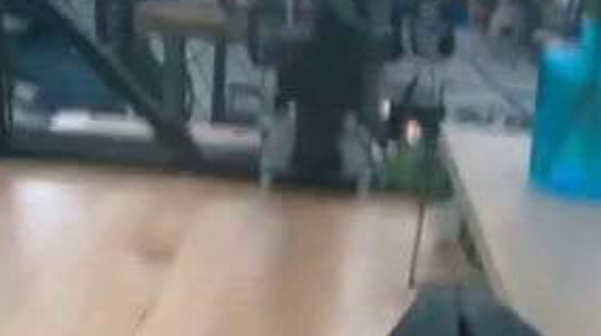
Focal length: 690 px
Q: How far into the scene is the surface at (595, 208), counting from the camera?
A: 379 millimetres.
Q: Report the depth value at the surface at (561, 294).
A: 276 millimetres.
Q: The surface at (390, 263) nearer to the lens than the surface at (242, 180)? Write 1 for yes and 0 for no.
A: 1
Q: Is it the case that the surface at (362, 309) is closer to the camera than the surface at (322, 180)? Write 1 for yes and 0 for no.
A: 1
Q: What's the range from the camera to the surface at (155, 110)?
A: 762 millimetres.
